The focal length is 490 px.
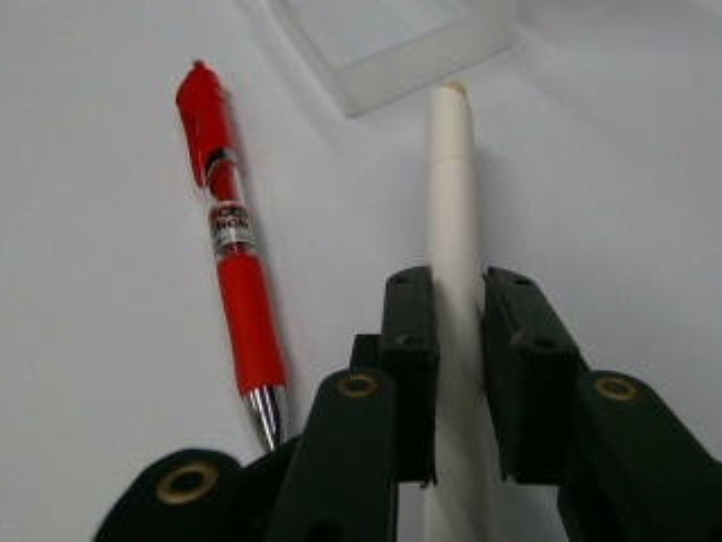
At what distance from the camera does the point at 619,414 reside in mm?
58

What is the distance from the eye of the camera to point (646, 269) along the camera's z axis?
0.123 meters

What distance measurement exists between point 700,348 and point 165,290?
14.4cm

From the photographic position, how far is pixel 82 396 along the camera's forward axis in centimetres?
13.6

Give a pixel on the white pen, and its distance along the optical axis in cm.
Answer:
(452,179), 10.2 cm

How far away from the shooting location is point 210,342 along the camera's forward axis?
0.450ft

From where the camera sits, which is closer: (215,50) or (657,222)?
(657,222)

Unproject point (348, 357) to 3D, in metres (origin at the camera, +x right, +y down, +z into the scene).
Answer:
(-0.003, 0.022, 0.127)

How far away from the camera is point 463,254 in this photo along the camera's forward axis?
0.310 feet

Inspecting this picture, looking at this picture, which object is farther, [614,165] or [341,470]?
[614,165]

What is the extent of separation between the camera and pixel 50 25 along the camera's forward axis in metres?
0.232

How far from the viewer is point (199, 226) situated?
15.8 centimetres

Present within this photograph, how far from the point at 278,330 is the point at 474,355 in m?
0.064

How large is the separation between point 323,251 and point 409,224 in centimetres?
2.6

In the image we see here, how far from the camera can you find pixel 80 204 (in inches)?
6.78

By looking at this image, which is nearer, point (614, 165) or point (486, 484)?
point (486, 484)

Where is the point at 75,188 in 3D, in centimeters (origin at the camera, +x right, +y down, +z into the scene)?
(-9.7, -2.8, 17.7)

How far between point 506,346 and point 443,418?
0.018m
